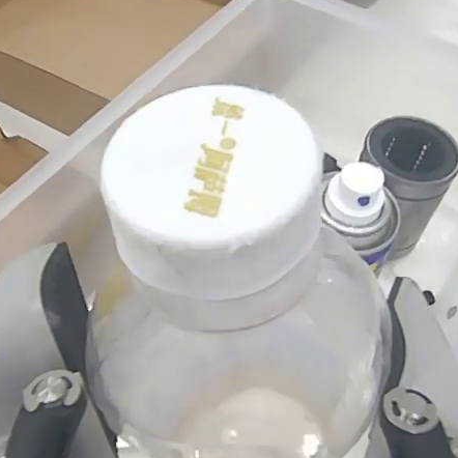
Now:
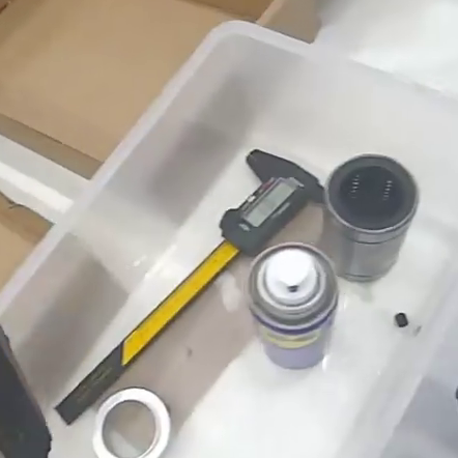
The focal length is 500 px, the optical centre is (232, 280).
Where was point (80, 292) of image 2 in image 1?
[80, 234]
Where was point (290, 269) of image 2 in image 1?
[361, 179]
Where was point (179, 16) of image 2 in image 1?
[187, 8]
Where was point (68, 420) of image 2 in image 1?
hidden
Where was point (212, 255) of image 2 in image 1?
hidden
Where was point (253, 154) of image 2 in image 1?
hidden
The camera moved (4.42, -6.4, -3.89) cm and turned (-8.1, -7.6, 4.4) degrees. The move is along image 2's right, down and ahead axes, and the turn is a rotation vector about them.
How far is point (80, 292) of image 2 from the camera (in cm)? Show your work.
In image 1: (80, 234)
Lens distortion: small
With the camera's turn undone = (80, 234) rotated by (8.1, 7.6, -4.4) degrees = (142, 173)
Parallax in y = 173 - 292 = -119 px
Pixels from centre = 173 - 280 = -107 px
Depth = (focal length * move down - pixels from centre * move ahead) / parallax = (500 * (-6.4) - (-107) * (-3.89)) / (-119) = (-3200 - 416.23) / (-119) = -3616.23 / (-119) = 30.4 cm
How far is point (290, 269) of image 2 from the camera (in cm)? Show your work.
In image 1: (361, 179)
Lens distortion: small
With the camera's turn undone = (361, 179) rotated by (8.1, 7.6, -4.4) degrees = (430, 83)
Parallax in y = 83 - 269 = -186 px
Pixels from centre = 83 - 280 = -197 px
Depth = (focal length * move down - pixels from centre * move ahead) / parallax = (500 * (-6.4) - (-197) * (-3.89)) / (-186) = (-3200 - 766.33) / (-186) = -3966.33 / (-186) = 21.3 cm
